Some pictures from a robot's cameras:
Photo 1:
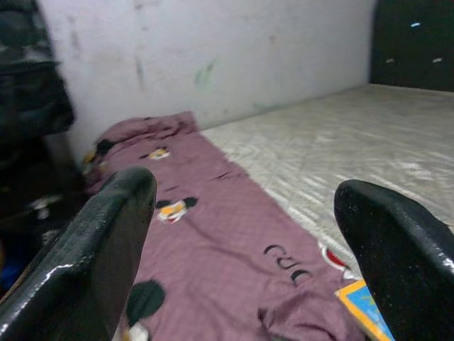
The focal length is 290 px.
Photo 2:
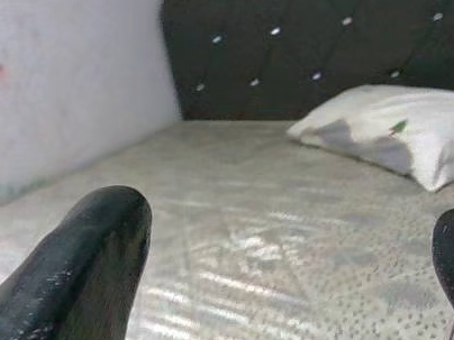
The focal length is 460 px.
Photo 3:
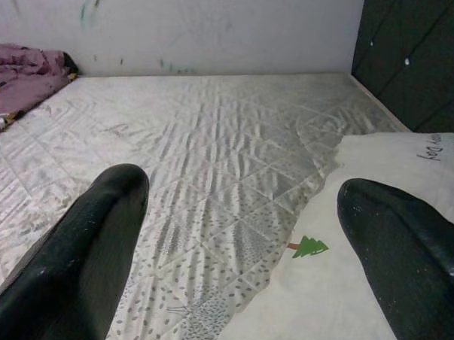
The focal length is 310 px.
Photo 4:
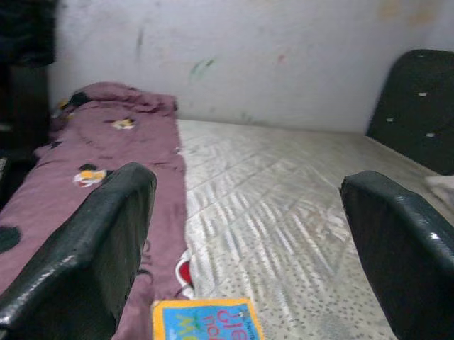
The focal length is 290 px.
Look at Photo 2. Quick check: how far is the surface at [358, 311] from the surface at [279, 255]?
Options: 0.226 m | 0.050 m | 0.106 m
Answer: 0.226 m
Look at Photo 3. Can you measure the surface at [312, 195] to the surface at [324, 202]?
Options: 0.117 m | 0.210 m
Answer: 0.210 m
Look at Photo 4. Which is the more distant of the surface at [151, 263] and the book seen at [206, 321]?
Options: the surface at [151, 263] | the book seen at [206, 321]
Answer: the surface at [151, 263]
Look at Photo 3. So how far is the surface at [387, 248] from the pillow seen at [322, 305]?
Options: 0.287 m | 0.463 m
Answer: 0.287 m
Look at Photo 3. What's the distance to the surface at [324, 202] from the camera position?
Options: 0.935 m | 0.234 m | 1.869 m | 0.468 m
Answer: 0.468 m
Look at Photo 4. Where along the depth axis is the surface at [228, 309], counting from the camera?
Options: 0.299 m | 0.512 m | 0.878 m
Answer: 0.512 m
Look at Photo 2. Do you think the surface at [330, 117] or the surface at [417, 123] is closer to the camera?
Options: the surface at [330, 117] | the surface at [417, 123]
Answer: the surface at [417, 123]
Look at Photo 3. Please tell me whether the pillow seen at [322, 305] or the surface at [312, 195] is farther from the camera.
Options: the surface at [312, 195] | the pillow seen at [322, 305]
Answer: the surface at [312, 195]
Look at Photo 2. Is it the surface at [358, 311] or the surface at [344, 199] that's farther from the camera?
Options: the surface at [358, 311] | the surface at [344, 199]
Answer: the surface at [344, 199]
